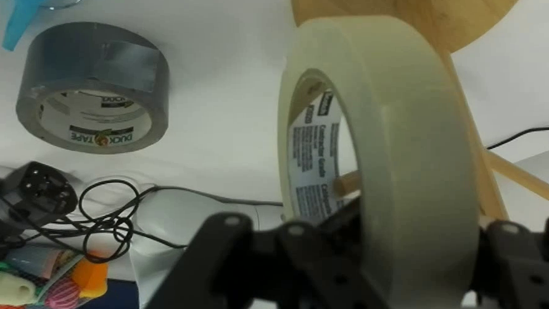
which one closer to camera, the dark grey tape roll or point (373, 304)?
Going with point (373, 304).
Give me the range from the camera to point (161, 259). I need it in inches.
Roughly 22.6 in.
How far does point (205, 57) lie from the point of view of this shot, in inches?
Approximately 14.4 in.
